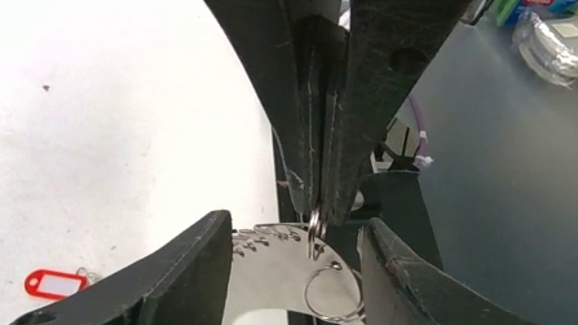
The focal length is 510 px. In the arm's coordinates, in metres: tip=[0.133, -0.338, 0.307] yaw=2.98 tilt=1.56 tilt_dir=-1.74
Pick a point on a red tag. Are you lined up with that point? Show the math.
Red tag: pixel (56, 281)
Going straight down, the gripper lands at: (294, 226)
Gap right in the picture ≈ -0.141 m
Gap up in the picture ≈ 0.099 m (measured in the arm's xy plane; from this camera angle, the point appears below the landing spot)
Picture right, in the arm's axes = (cos(yaw), sin(yaw)) = (cos(2.98), sin(2.98)) = (-0.987, 0.161)
Picture up, in the arm's axes = (-sin(yaw), cos(yaw)) = (-0.161, -0.987)
Move = gap right * picture right + gap up * picture up = -0.141 * (-0.987, 0.161) + 0.099 * (-0.161, -0.987) = (0.123, -0.120) m
New position = tip + move = (0.133, -0.338) + (0.123, -0.120) = (0.256, -0.458) m
Distance to move = sqrt(0.123^2 + (-0.120)^2) = 0.172 m
Lined up (within 0.02 m)? 0.172 >= 0.02, so no
